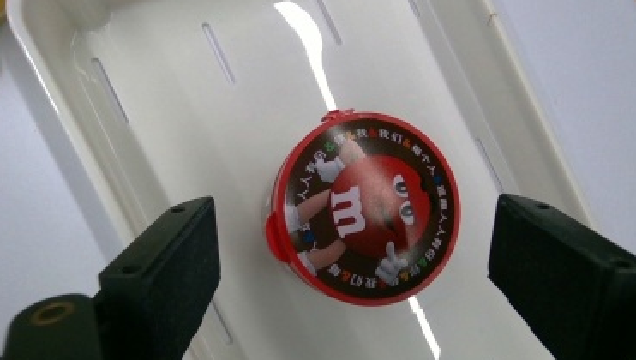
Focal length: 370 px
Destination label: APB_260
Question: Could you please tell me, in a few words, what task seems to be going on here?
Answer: Picking up or placing a round container

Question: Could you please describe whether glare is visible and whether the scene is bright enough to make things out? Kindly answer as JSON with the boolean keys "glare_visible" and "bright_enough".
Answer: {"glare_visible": true, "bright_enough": true}

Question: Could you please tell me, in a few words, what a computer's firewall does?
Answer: Filters network traffic

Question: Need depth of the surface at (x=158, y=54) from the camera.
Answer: 18.8 cm

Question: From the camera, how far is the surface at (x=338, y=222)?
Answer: 11.6 cm

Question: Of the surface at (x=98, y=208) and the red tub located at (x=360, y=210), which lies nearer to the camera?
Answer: the red tub located at (x=360, y=210)

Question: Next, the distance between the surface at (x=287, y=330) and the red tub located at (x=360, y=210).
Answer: 9.8 cm

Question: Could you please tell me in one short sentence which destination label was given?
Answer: The destination label given is APB_260.

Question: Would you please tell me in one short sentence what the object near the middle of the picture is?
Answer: It is a round, red-rimmed M&M's container with a red cartoon character on its lid.

